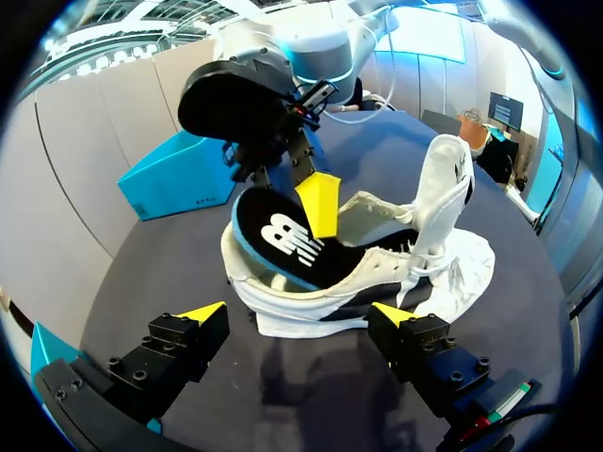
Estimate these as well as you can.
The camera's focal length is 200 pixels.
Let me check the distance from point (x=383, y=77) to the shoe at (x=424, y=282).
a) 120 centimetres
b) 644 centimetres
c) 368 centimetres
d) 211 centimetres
d)
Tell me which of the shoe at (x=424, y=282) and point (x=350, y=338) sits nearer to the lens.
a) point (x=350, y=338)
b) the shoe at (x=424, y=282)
b)
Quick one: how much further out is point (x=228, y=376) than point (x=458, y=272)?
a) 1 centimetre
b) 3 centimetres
b)
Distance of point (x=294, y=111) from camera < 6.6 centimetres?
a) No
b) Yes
a)
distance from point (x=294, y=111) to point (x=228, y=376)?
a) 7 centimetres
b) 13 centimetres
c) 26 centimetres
c)
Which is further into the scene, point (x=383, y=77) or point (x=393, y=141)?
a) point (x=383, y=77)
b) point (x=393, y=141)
a)
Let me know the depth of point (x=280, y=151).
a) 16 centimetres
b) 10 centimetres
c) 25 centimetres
a)
